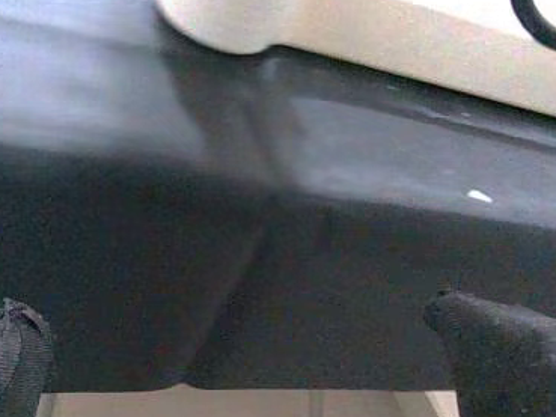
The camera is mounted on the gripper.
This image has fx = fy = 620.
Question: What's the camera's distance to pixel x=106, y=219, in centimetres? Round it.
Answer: 19 centimetres.

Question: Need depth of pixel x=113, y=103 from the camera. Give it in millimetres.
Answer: 206 millimetres, roughly.

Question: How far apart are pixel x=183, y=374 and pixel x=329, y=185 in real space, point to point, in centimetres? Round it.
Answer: They're about 10 centimetres apart.

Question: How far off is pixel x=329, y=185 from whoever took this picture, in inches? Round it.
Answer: It's roughly 9 inches from the lens.

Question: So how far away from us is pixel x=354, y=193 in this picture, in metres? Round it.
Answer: Around 0.23 metres.

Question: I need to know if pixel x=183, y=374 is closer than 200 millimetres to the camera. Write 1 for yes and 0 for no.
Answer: 0

